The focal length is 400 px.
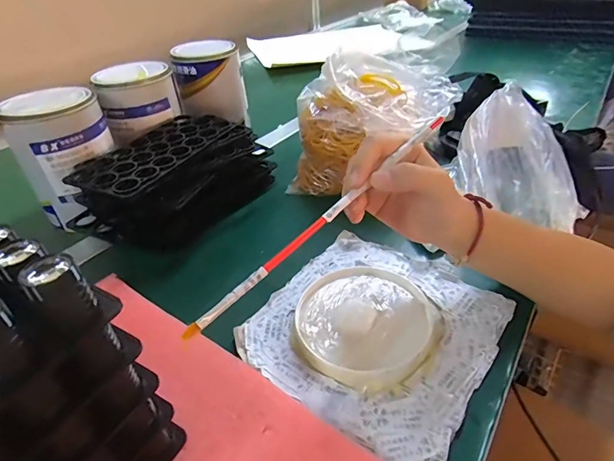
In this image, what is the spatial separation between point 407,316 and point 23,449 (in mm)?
274

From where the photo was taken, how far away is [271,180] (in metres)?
0.59

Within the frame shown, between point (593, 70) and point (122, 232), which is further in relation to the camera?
point (593, 70)

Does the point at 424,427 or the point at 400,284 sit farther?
the point at 400,284

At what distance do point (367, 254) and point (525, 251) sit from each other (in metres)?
0.16

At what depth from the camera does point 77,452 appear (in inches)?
8.81

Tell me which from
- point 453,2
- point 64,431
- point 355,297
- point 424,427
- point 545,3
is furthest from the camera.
point 453,2

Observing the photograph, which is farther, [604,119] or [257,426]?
[604,119]

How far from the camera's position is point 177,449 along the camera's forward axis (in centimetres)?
28.9

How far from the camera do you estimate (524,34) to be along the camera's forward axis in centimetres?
110.7

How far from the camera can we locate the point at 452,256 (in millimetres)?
354

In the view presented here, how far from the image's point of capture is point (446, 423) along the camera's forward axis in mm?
291

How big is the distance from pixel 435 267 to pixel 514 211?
121mm

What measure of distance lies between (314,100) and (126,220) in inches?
10.57

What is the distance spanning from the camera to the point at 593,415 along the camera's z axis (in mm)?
774

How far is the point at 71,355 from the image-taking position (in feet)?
0.67

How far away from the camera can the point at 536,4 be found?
109.1cm

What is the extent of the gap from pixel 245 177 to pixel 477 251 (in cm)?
32.4

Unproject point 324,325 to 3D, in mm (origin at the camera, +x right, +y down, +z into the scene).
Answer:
(16, 83, 359)

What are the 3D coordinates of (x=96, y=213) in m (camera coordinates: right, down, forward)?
(-0.244, -0.020, 0.480)

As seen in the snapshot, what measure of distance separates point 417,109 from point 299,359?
35.3 cm

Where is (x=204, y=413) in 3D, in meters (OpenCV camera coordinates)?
(-0.076, 0.137, 0.308)

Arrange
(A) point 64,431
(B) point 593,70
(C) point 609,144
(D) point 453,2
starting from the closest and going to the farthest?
(A) point 64,431 < (B) point 593,70 < (C) point 609,144 < (D) point 453,2
